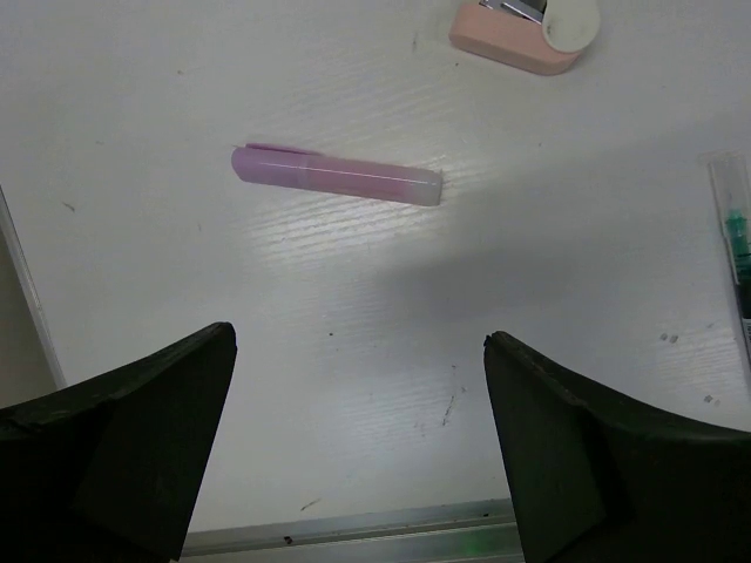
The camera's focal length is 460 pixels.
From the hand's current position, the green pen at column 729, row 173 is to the right.
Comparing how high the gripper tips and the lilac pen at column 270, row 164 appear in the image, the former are lower.
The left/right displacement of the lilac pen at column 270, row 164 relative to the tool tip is 5 cm left.
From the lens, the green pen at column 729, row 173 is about 23 cm away.
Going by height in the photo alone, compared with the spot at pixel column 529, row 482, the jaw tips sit higher.
